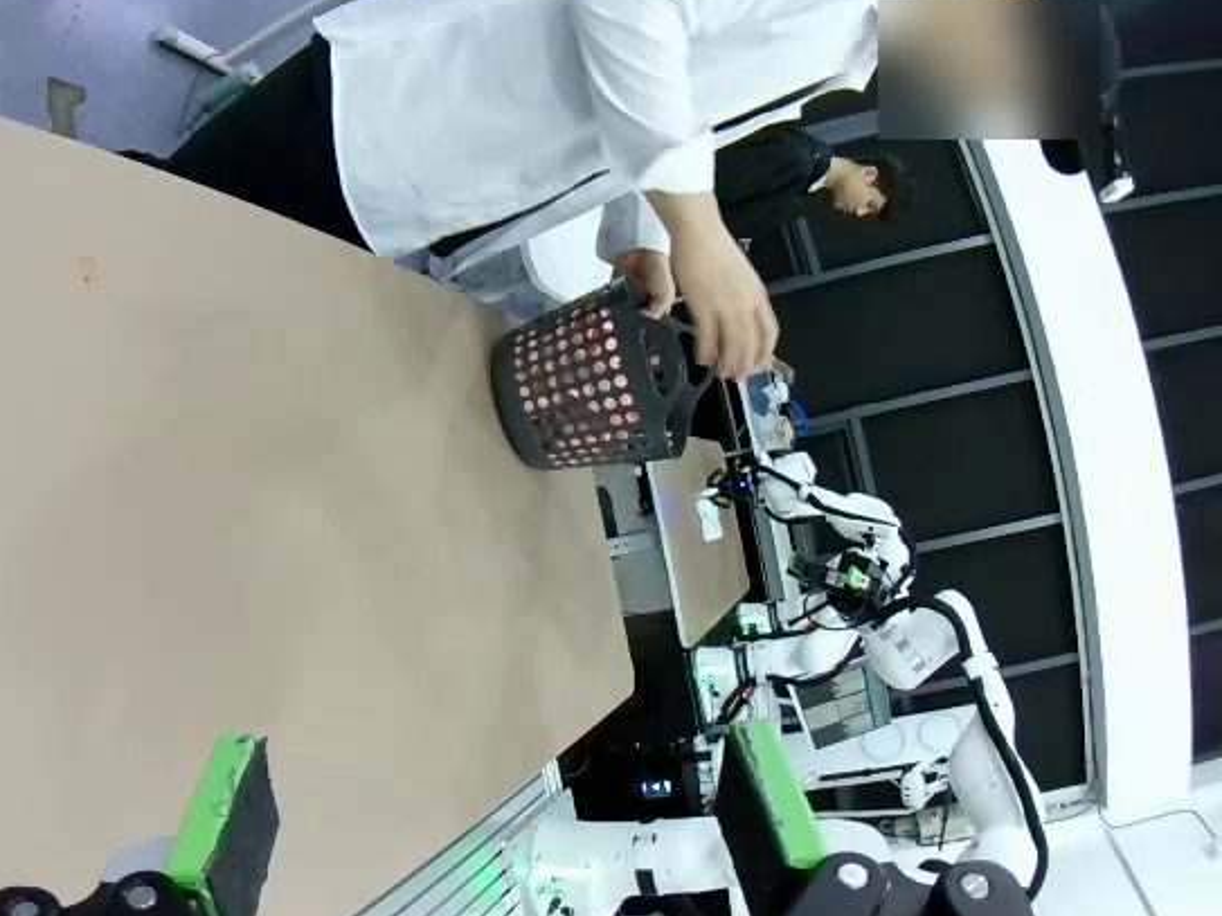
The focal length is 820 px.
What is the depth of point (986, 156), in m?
3.726
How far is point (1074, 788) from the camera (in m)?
3.879
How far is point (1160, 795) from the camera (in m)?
3.523
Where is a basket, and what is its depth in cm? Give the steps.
Pixel: (595, 379)
Edge pixels: (566, 306), (635, 463)
Apparent size = √((635 - 566)² + (463 - 306)²) = 171 px
Actual size ≈ 21.2 cm
Depth = focal length · actual size / apparent size = 820 · 21.2 / 171 = 101.7 cm
